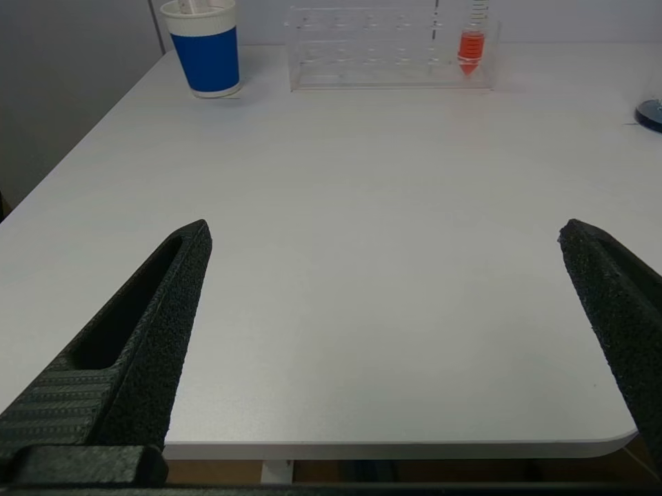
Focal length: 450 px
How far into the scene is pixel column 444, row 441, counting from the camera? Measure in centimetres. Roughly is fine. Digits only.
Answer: 21
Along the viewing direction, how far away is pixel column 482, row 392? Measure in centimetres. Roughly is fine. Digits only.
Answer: 23
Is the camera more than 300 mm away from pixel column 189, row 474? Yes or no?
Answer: No
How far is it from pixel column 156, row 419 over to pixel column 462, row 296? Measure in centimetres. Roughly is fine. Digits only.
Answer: 22
